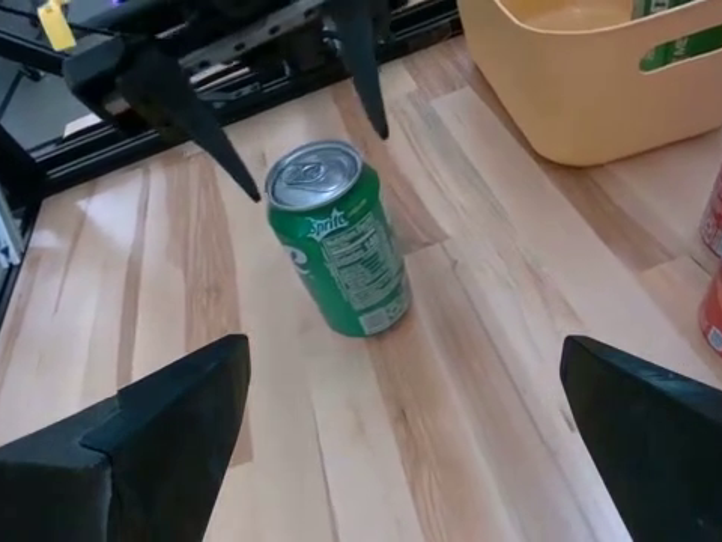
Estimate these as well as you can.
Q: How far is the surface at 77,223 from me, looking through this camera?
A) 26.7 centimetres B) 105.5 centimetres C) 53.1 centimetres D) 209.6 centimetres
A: C)
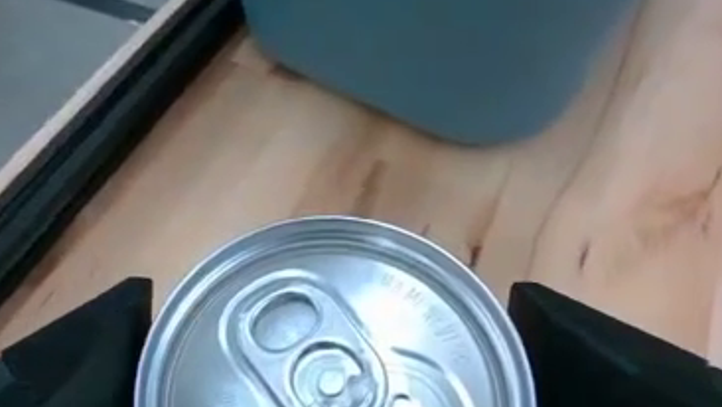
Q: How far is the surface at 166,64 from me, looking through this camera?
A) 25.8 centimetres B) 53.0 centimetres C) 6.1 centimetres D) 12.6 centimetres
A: A)
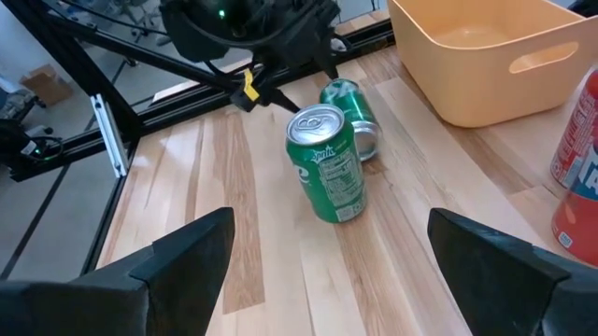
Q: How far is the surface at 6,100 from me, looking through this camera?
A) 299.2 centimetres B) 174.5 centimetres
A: A)
